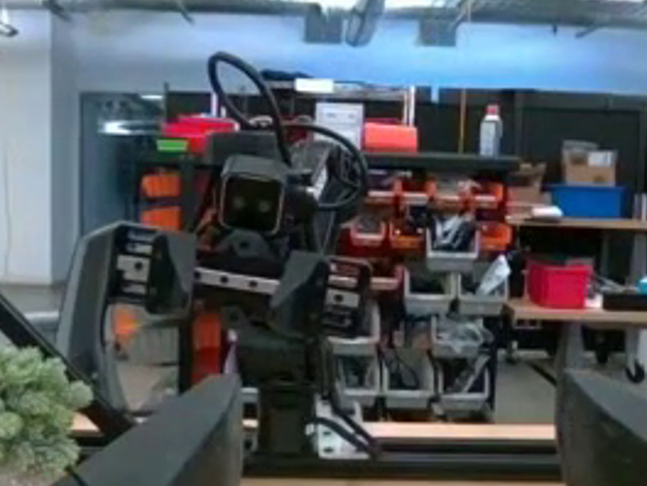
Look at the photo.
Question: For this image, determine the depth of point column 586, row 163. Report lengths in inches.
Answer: 162.9 in.

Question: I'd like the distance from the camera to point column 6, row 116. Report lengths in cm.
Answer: 501.7 cm.

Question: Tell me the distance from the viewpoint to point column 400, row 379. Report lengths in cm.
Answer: 242.9 cm.

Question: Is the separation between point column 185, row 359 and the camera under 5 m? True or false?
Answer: True.

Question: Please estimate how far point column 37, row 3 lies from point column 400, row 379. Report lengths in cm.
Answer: 381.9 cm.

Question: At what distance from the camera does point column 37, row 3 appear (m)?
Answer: 5.028 m.

